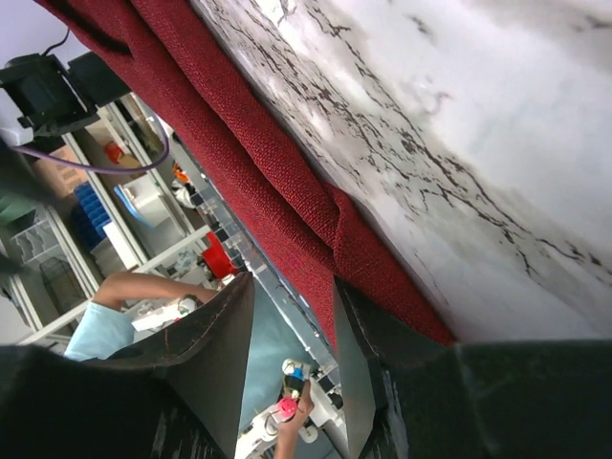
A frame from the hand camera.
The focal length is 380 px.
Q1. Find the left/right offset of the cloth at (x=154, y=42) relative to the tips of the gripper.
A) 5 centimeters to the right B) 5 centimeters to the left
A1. B

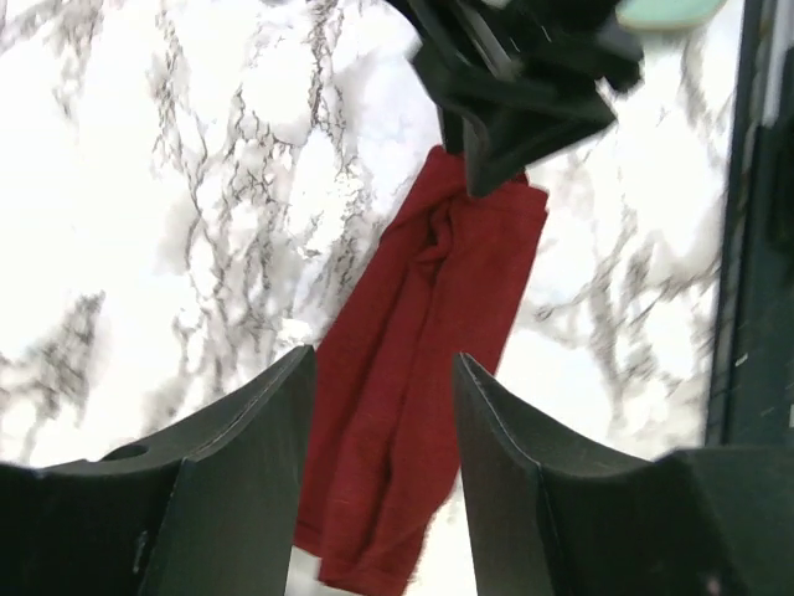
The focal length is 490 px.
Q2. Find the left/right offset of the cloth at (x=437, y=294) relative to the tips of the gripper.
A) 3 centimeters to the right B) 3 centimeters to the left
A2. A

